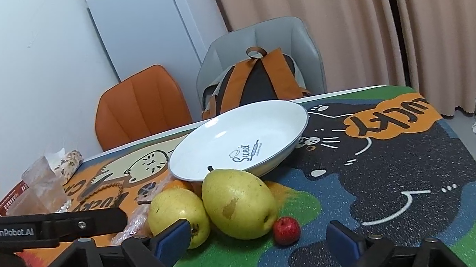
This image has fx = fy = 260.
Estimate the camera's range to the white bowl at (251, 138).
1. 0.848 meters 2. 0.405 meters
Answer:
2.
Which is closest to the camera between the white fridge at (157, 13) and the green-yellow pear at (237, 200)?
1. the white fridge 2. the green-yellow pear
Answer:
2.
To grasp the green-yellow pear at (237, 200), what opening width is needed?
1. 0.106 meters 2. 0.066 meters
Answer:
2.
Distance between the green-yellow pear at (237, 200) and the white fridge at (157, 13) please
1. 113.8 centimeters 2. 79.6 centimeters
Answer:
1.
